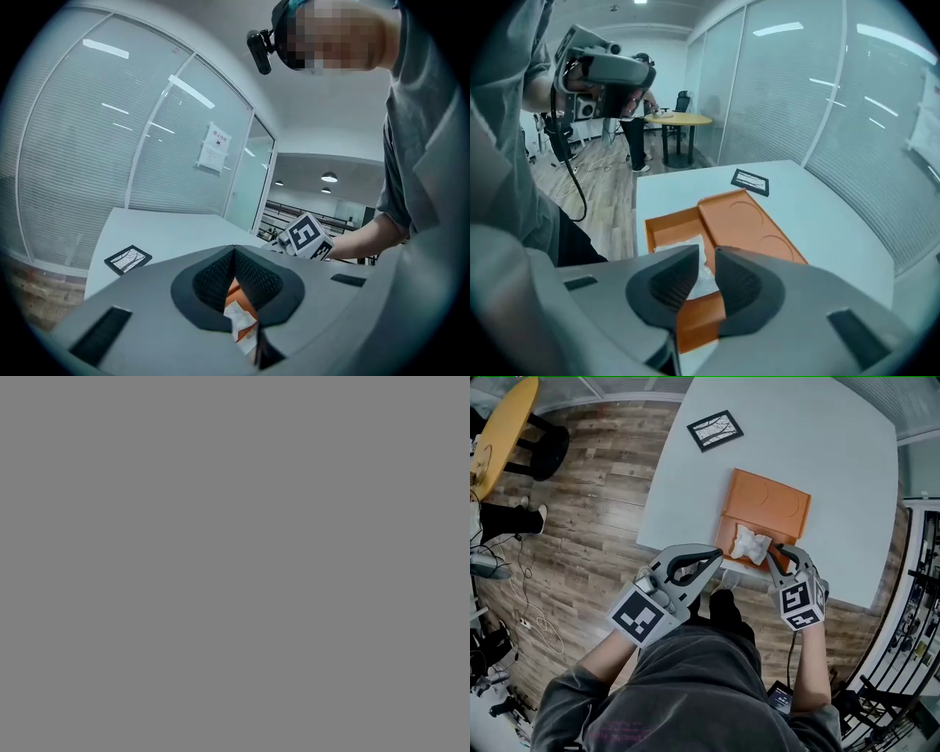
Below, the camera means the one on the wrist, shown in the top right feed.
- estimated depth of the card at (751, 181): 19 in
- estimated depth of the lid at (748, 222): 10 in
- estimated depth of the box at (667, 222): 11 in
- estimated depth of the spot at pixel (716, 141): 69 in
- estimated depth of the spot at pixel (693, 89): 83 in
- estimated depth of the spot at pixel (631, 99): 5 in
